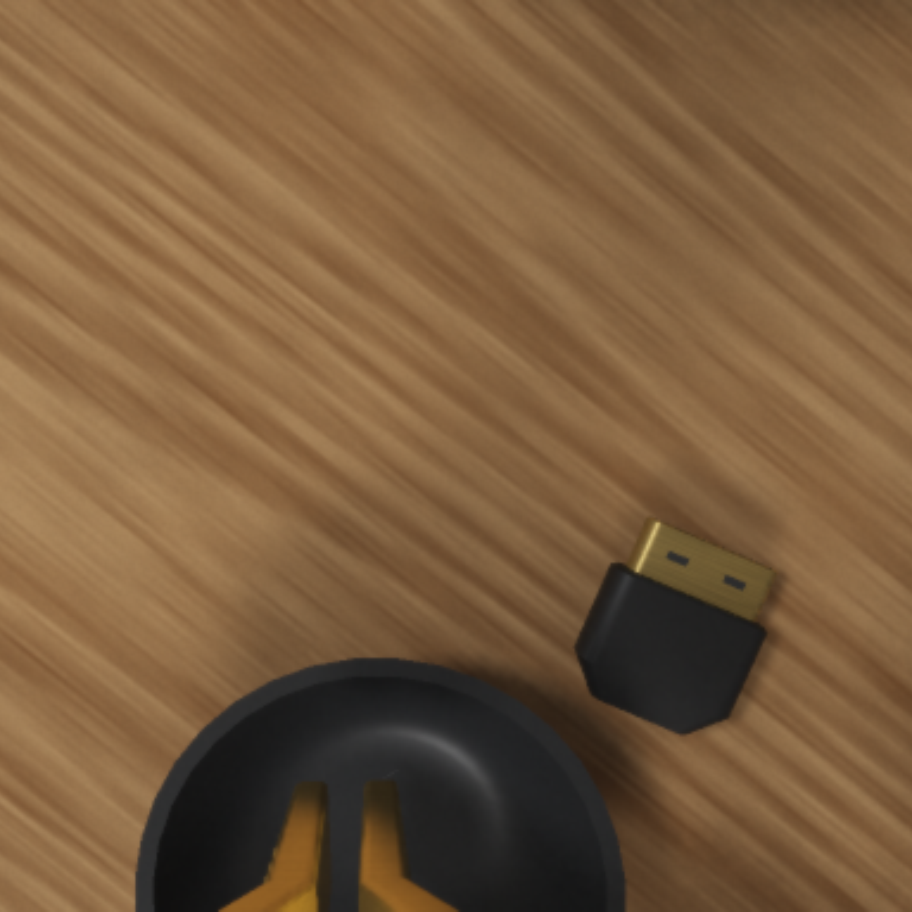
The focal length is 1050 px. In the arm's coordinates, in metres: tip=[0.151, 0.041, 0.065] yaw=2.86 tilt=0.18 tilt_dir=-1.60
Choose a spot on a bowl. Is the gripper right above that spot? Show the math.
Bowl: pixel (450, 768)
Going straight down, the gripper lands at: (362, 770)
Offset right in the picture ≈ 0.016 m
Offset up in the picture ≈ 0.001 m
Picture right, in the arm's axes = (cos(yaw), sin(yaw)) = (cos(2.86), sin(2.86)) = (-0.961, 0.278)
Picture up, in the arm's axes = (-sin(yaw), cos(yaw)) = (-0.278, -0.961)
Move = offset right × picture right + offset up × picture up = 0.016 × (-0.961, 0.278) + 0.001 × (-0.278, -0.961) = (-0.016, 0.003) m
Goal = tip + move = (0.151, 0.041) + (-0.016, 0.003) = (0.135, 0.044) m
Distance to move = √((-0.016)² + 0.003²) = 0.016 m
Lined up (within 0.02 m)? 0.016 < 0.02, so yes
